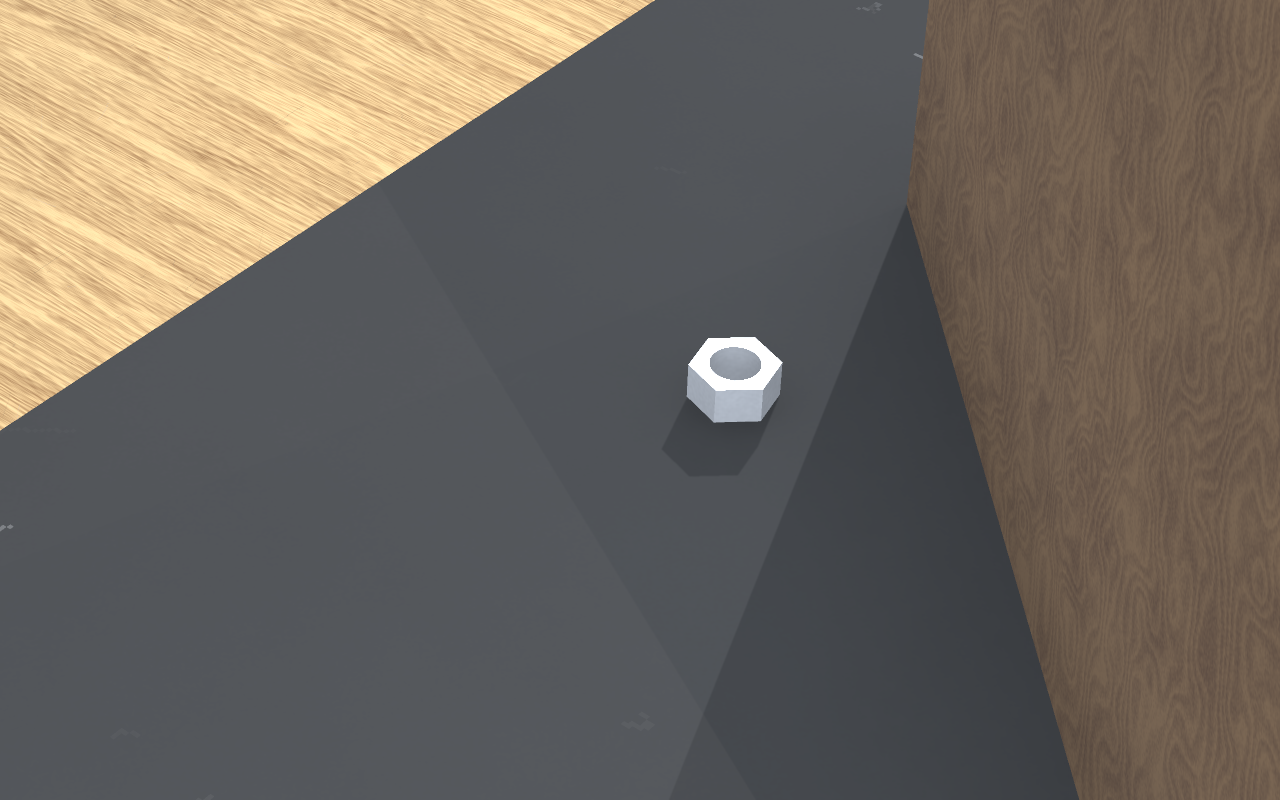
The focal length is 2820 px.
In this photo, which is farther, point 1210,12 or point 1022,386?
point 1022,386

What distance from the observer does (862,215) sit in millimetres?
484

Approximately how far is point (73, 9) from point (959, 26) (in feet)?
5.495

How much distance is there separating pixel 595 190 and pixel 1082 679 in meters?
0.147

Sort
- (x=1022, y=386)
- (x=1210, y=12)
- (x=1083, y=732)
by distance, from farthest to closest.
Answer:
(x=1022, y=386) → (x=1083, y=732) → (x=1210, y=12)

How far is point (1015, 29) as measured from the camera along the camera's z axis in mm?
401

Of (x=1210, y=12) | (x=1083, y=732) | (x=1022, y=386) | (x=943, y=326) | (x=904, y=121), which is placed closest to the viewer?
(x=1210, y=12)

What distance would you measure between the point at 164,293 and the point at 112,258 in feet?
0.169

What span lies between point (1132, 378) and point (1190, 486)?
26 millimetres

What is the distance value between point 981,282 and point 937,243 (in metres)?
0.033

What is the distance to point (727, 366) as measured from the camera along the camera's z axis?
447 millimetres

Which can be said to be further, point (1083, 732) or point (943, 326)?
point (943, 326)

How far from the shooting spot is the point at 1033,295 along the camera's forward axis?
39.7cm

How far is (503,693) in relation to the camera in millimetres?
396

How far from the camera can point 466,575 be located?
0.414m

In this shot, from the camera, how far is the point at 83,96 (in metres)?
1.950

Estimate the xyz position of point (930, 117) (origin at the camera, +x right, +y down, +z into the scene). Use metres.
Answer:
(0.048, -0.046, 0.463)

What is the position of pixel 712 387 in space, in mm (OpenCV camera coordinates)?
(11, -2, 437)

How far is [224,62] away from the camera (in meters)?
1.987

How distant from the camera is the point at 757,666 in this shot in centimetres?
40.1

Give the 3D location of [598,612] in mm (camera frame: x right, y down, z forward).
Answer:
(-6, 31, 408)

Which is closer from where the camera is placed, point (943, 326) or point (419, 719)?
point (419, 719)

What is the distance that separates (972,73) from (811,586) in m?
0.083
